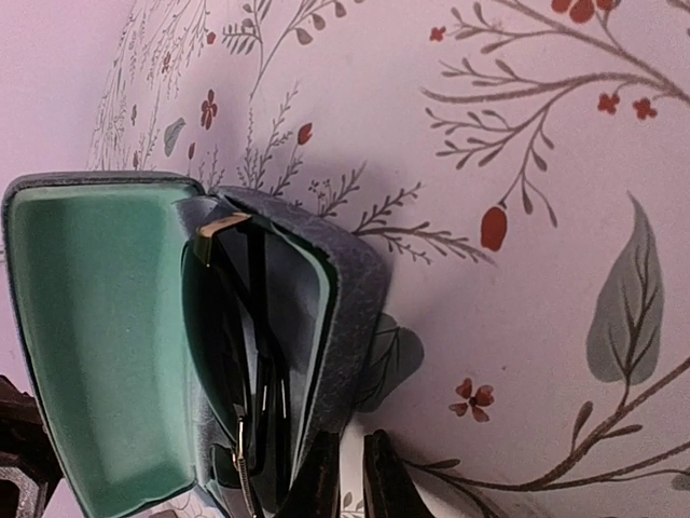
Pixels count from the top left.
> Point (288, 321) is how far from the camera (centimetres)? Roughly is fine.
~9cm.
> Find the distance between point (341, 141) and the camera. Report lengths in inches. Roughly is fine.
~4in.
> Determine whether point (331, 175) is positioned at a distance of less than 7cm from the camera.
No.
